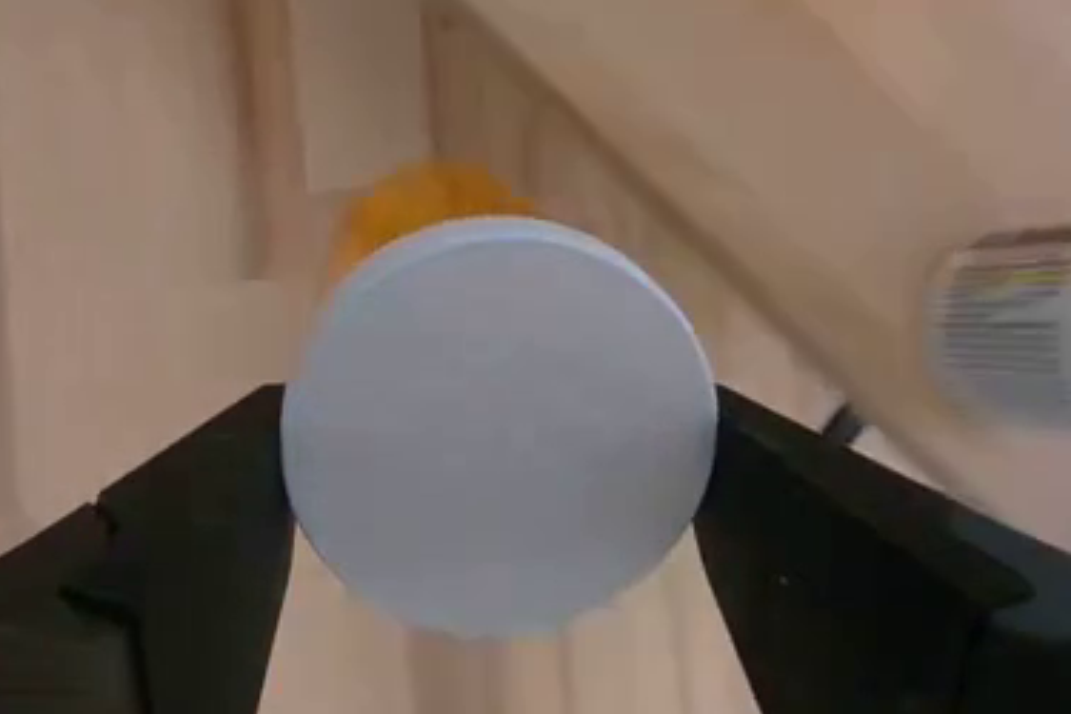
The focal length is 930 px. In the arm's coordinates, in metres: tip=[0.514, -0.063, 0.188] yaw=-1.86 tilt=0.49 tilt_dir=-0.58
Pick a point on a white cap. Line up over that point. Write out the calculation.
White cap: pixel (498, 421)
Spot straight below the gripper: (502, 412)
Gap right in the image: about -0.006 m
Gap up in the image: about 0.000 m
Image right, in the arm's axes = (cos(yaw), sin(yaw)) = (cos(-1.86), sin(-1.86)) = (-0.285, -0.958)
Image up, in the arm's axes = (-sin(yaw), cos(yaw)) = (0.958, -0.285)
Move = gap right * image right + gap up * image up = -0.006 * (-0.285, -0.958) + 0.000 * (0.958, -0.285) = (0.002, 0.006) m
Target = tip + move = (0.514, -0.063) + (0.002, 0.006) = (0.516, -0.057) m
Distance to move = sqrt(0.002^2 + 0.006^2) = 0.006 m
Already lined up (within 0.02 m)? 0.006 < 0.02, so yes
